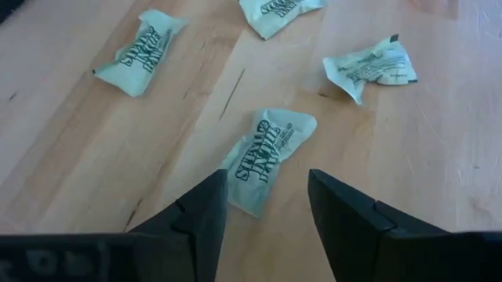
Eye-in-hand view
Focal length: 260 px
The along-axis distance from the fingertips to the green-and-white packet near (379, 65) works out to 5.0 centimetres.
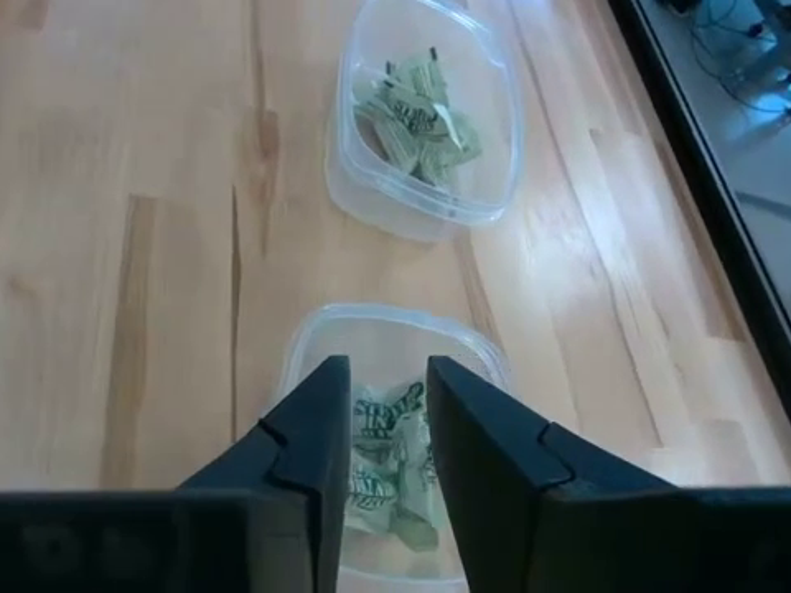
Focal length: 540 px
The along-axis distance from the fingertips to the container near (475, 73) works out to 23.8 centimetres.
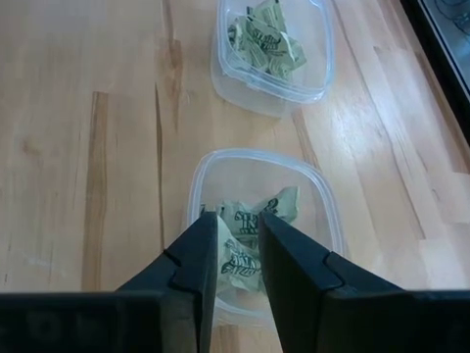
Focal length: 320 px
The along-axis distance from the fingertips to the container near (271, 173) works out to 7.2 centimetres.
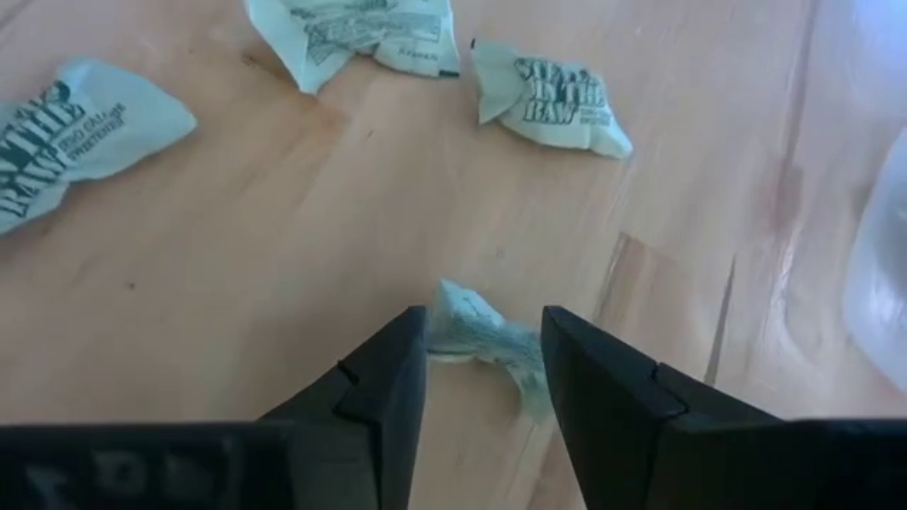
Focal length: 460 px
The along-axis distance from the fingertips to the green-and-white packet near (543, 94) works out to 4.1 centimetres.
